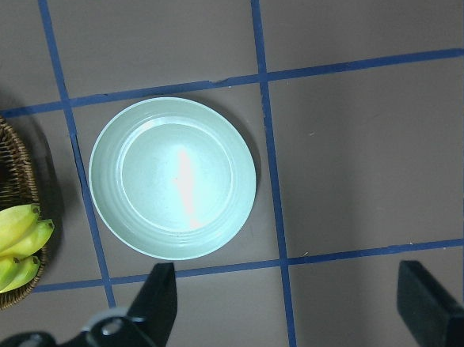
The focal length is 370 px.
Laterally, the round pale mint-green plate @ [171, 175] lies away from the gripper tips by 0.127 m to the left.
The TCP must translate sideways to align with the basket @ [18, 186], by 0.318 m to the left.
